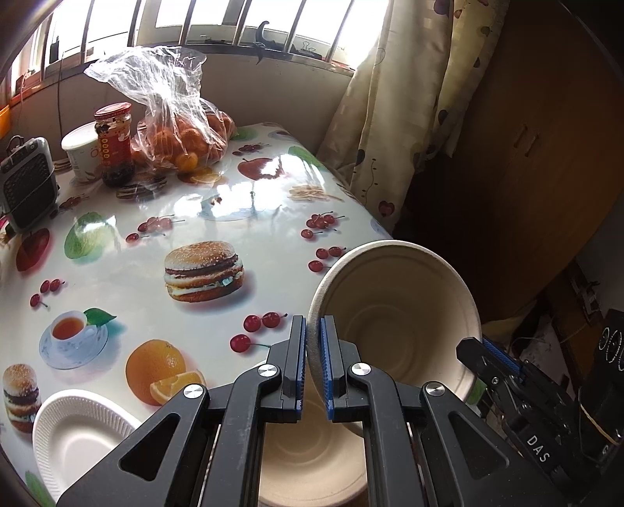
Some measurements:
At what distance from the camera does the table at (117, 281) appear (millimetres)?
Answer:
approximately 206 millimetres
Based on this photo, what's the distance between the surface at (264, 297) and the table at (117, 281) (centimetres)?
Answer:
approximately 17.6 centimetres
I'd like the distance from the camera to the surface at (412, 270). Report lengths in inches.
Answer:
approximately 6.5 inches
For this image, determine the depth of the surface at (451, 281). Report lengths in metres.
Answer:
approximately 0.155 metres
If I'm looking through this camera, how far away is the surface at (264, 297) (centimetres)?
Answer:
approximately 25.8 centimetres
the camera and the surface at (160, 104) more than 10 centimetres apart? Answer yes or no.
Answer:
yes
